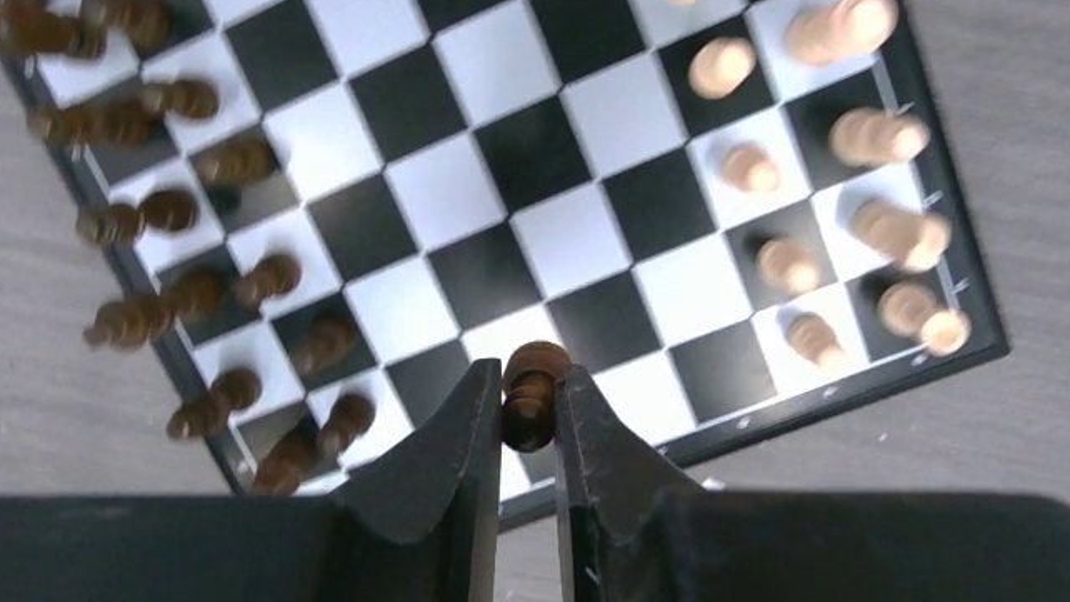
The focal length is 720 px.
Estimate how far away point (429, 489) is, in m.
0.081
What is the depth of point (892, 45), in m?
0.225
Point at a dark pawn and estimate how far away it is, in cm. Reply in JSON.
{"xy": [540, 361], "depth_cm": 15.1}
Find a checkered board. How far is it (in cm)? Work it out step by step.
Position in the image: (427, 27)
Opposite edges: (70, 186), (957, 186)
Size in pixels = 957 - 70 = 887 px
Physical size ~ 30.3 cm
Depth = focal length * physical size / size in pixels = 720 * 30.3 / 887 = 24.6 cm
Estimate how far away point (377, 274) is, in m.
0.252
